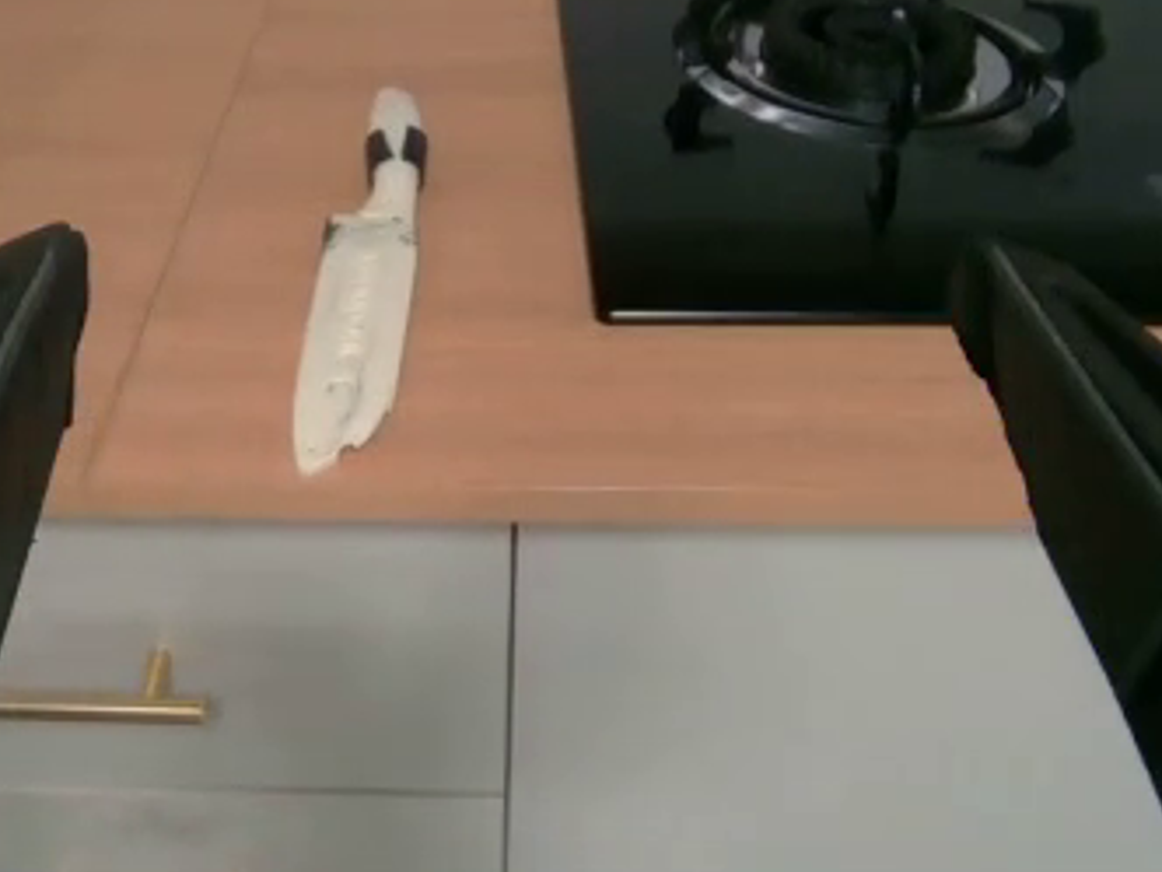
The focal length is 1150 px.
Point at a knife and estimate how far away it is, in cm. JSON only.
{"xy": [365, 278], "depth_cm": 49.2}
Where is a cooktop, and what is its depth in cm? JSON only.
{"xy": [855, 106], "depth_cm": 61.7}
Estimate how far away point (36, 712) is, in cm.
53.4
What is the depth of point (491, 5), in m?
0.730
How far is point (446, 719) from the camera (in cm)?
56.7
